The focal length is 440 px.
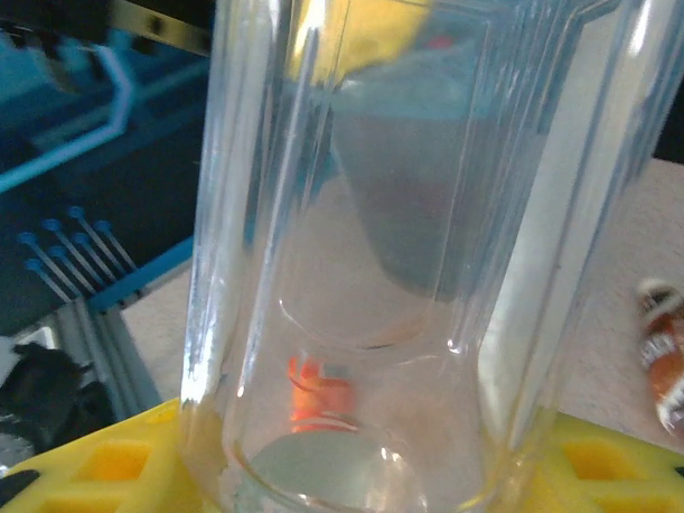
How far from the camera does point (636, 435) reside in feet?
1.160

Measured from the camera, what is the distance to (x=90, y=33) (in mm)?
129

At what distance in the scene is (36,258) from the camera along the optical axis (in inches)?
25.68

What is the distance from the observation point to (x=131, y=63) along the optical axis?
62.2 cm

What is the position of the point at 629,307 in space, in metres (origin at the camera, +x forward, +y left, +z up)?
(0.443, -0.296, -0.052)

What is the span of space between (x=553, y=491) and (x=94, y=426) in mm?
512

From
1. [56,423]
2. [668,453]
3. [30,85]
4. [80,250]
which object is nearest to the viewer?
[668,453]

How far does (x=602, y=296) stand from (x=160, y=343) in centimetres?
53.7

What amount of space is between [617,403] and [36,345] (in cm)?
52.6

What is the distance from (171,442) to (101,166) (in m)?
0.690

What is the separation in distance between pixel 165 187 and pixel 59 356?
0.371m

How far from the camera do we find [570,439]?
2.78 inches

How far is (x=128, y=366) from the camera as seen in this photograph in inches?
22.54

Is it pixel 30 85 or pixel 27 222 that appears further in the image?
pixel 27 222

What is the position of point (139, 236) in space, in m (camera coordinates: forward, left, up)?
(0.731, 0.338, 0.033)

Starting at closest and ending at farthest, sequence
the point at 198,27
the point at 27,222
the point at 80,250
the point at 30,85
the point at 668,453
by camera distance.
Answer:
1. the point at 668,453
2. the point at 198,27
3. the point at 30,85
4. the point at 27,222
5. the point at 80,250

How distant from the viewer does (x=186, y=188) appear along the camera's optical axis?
2.443 ft

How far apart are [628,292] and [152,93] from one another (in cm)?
67.9

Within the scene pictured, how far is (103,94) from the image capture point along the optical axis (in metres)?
0.618

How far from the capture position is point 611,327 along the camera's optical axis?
1.415ft

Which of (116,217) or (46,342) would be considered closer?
(46,342)

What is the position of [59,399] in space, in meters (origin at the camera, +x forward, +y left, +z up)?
(0.399, 0.259, -0.131)

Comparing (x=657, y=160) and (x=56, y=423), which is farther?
(x=657, y=160)
